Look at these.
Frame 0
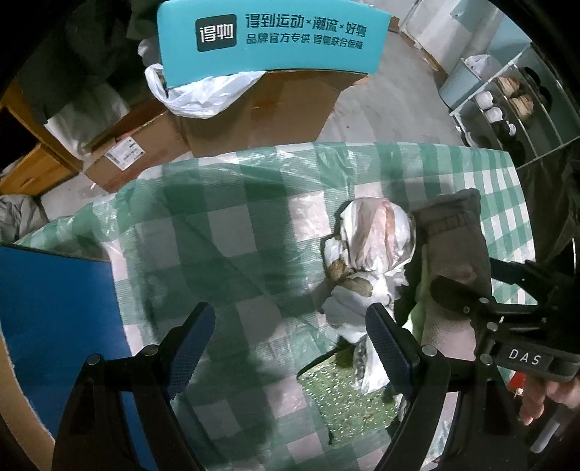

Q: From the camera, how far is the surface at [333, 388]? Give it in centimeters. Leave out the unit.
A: 15.2
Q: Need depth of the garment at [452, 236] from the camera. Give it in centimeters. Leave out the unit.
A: 13.3
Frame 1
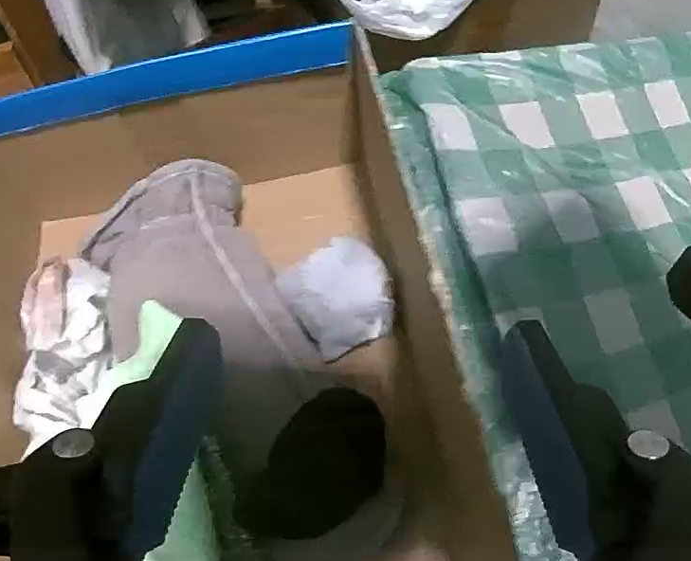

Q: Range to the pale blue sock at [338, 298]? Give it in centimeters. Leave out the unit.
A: 26.6
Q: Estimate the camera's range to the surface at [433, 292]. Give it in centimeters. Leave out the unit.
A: 19.5
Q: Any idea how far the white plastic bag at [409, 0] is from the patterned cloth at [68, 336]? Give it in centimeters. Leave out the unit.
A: 41.7
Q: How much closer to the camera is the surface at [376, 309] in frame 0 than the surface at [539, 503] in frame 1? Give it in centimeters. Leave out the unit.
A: 15.1
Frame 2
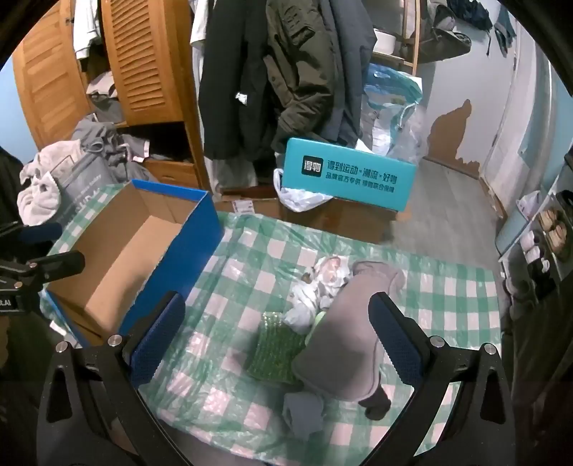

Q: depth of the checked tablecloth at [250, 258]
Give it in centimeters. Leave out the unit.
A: 38.2
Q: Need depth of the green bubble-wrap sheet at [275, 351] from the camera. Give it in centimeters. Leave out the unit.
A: 28.3
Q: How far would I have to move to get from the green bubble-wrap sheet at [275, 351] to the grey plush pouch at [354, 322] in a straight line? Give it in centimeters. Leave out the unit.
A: 11.9
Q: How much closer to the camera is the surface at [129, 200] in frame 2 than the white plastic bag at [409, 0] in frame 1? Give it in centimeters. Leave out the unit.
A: 9.1
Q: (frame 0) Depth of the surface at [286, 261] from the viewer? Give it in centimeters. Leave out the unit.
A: 16.4
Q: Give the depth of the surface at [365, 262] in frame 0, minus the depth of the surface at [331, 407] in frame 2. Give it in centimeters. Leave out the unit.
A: -8.4
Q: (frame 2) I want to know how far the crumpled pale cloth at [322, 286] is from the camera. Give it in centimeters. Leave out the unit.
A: 32.2
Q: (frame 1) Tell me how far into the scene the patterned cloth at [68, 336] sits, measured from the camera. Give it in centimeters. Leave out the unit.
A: 27.5
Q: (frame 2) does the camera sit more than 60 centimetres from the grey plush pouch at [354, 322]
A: Nope
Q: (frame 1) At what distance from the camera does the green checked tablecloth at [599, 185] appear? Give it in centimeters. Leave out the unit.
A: 33.6
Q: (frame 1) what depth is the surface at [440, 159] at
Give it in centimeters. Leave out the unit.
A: 33.0
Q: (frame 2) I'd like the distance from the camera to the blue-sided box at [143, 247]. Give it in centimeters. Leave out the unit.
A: 41.6
